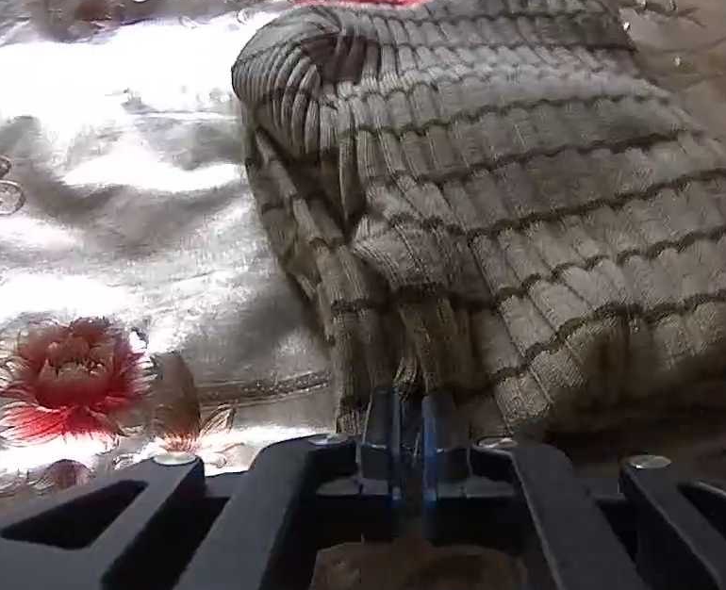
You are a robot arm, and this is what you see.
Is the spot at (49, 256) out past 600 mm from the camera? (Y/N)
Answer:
N
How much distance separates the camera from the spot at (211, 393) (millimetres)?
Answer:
220
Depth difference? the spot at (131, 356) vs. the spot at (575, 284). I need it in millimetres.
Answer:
31
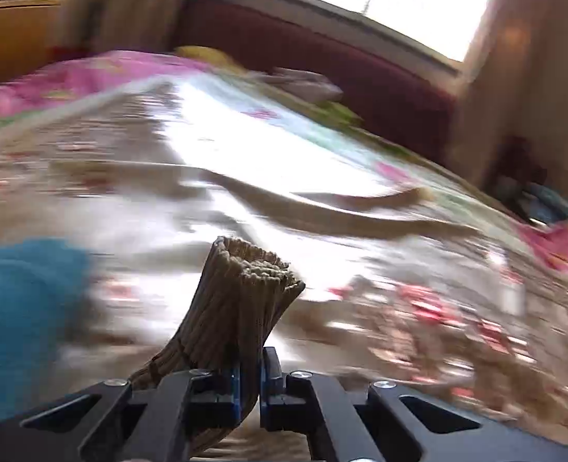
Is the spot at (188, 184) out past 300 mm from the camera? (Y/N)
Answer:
Y
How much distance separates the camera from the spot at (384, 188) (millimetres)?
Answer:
816
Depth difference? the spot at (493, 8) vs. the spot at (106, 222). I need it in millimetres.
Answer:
1309
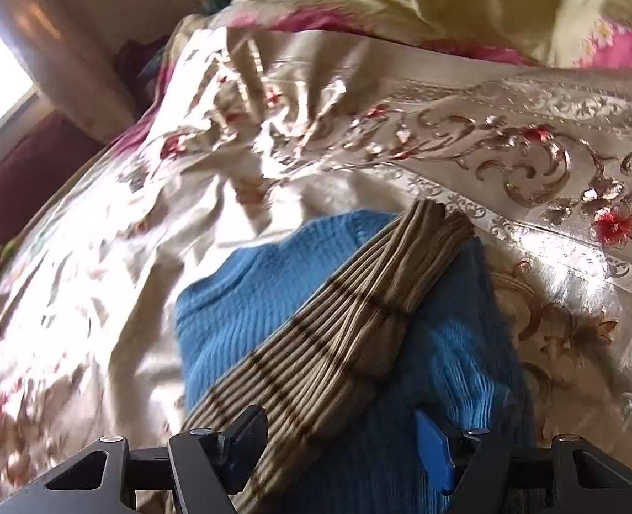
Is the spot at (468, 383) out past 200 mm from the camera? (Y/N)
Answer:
N
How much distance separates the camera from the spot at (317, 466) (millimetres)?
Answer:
140
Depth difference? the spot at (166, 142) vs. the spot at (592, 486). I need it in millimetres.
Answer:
599
